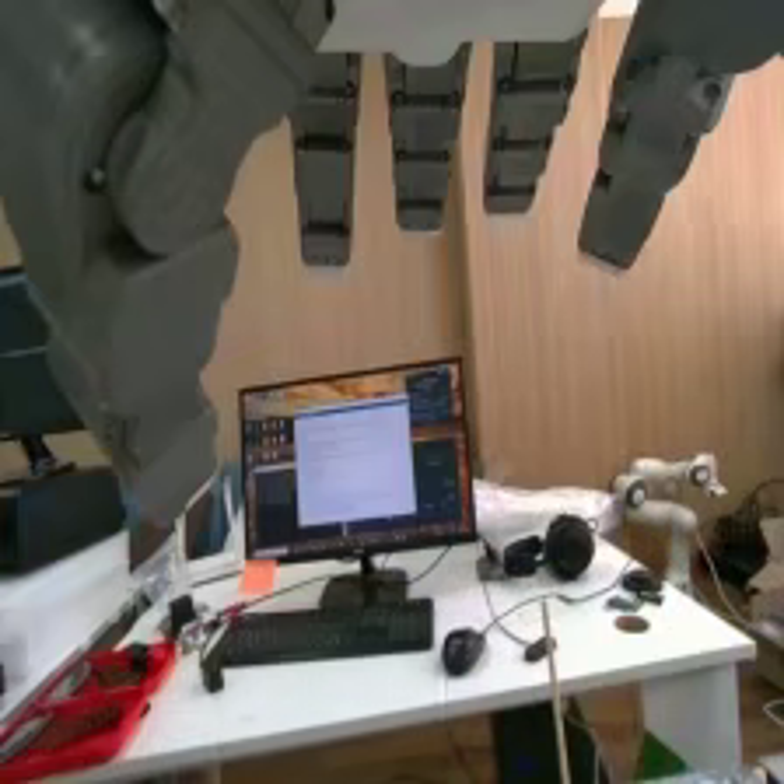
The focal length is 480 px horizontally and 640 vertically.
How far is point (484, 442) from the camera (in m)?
2.535
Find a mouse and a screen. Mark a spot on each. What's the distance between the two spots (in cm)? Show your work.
Mouse: at (460, 652), depth ≈ 79.1 cm
Screen: at (358, 463), depth ≈ 110.0 cm
Difference in the image plane ≈ 27.8 cm
Depth difference = 110.0 − 79.1 = 30.9 cm
Total distance = √(difference in the image plane² + depth difference²) = √(27.8² + 30.9²) = 41.6 cm
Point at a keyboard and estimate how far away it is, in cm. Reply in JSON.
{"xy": [323, 635], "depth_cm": 92.5}
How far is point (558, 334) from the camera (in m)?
2.587
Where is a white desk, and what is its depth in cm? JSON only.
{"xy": [351, 701], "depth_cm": 75.7}
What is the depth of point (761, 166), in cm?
277.4
